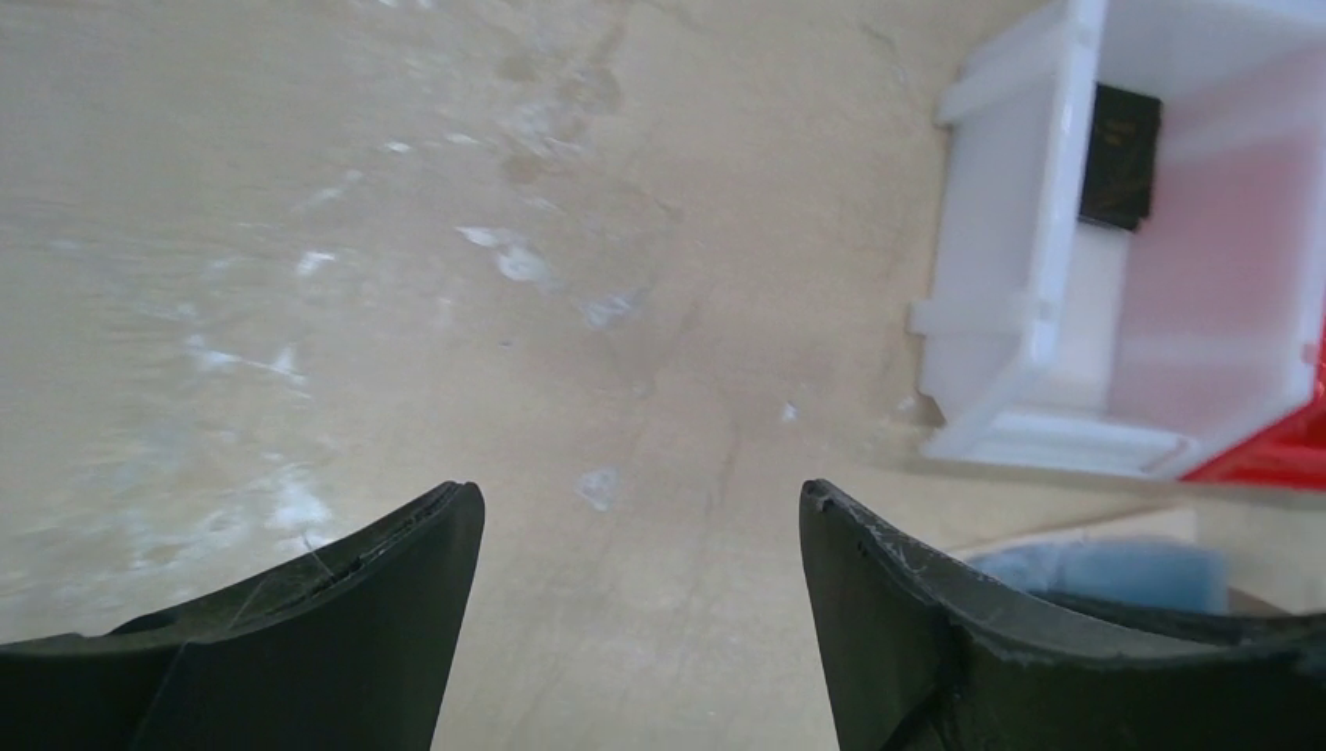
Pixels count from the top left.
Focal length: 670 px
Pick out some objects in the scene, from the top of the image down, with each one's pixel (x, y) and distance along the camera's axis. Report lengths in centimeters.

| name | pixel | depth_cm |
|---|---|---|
| black box | [1117, 190] | 29.6 |
| white plastic bin | [1056, 341] | 30.7 |

